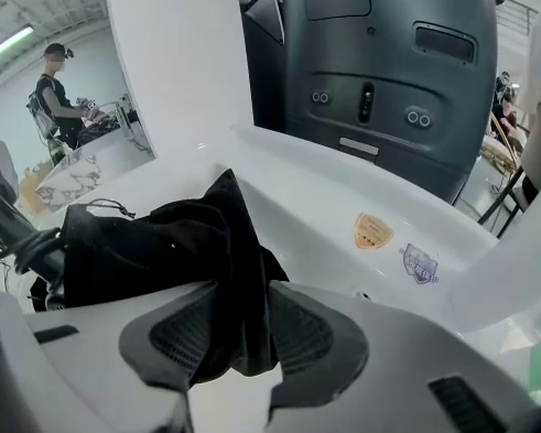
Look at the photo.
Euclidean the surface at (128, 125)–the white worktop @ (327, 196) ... 81 cm
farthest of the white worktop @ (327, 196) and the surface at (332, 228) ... the white worktop @ (327, 196)
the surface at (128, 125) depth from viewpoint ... 49 cm
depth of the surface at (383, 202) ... 18 cm
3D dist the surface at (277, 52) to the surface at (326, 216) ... 80 cm
